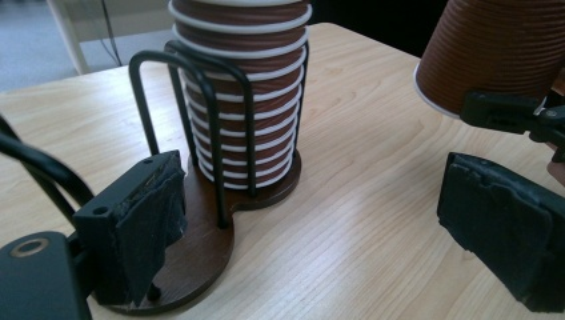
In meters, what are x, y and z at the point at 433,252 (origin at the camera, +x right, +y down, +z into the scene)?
(0.121, 0.074, 0.229)

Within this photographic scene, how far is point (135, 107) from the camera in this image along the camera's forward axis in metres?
0.35

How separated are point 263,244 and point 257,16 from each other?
0.16m

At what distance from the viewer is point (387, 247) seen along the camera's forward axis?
0.754 feet

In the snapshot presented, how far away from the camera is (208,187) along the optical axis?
0.25 m

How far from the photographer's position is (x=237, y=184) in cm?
23.9

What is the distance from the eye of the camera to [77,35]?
1243 mm

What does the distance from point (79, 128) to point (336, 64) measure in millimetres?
382

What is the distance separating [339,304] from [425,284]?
0.07 metres

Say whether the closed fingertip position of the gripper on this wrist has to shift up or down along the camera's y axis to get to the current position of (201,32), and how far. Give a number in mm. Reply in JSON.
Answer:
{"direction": "up", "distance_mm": 78}

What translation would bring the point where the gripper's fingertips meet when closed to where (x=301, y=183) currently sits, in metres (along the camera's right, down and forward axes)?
(0.009, 0.015, 0.163)

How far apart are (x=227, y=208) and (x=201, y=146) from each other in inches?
2.11

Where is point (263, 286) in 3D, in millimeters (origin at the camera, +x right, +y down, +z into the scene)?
(-13, 87, 200)

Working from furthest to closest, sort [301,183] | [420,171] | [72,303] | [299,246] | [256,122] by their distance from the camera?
[420,171]
[301,183]
[299,246]
[256,122]
[72,303]

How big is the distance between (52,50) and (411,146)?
2.39m

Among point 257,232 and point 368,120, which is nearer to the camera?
point 257,232

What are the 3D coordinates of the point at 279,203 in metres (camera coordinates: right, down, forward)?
(-0.003, 0.038, 0.256)

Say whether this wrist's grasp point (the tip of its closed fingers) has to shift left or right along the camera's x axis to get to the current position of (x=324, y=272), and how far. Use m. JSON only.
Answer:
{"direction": "right", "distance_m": 0.021}

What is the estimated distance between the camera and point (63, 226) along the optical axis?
0.729 ft

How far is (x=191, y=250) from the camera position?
8.05 inches

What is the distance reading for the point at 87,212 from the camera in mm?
61

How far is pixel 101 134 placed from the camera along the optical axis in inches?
12.15

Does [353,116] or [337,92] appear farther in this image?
[337,92]

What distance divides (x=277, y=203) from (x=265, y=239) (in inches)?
1.50

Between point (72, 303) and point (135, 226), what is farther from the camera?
point (135, 226)

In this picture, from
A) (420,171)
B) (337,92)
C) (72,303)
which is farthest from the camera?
(337,92)

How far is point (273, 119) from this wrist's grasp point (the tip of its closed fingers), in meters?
0.10
